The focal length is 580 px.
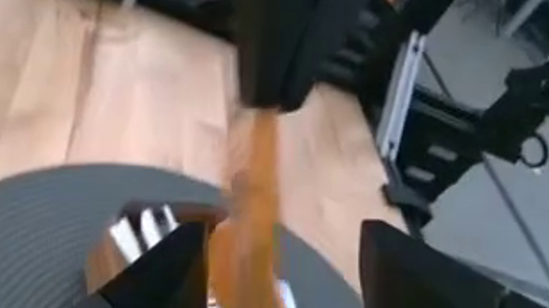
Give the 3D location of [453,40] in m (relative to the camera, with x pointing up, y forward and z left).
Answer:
(0.845, 4.361, -1.316)

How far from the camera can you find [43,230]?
348 mm

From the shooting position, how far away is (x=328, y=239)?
19.69 inches

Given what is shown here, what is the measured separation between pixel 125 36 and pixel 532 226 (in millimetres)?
2675

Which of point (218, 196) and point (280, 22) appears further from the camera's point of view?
point (218, 196)

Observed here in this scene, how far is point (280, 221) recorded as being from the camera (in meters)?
0.48

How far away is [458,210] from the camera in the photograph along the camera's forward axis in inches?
99.95

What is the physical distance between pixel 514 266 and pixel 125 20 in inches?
89.11

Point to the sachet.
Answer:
(261, 271)

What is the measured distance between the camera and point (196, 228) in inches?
3.93

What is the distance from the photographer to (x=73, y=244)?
1.158 ft

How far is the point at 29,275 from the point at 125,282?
279 mm

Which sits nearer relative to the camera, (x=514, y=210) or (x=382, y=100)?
(x=382, y=100)

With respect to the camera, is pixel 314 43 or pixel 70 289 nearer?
pixel 314 43

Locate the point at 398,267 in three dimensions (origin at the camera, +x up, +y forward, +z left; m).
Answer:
(-0.017, 0.087, -0.018)

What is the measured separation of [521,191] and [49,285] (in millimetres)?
3067

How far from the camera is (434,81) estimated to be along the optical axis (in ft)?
11.51

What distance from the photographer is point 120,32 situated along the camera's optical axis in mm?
557
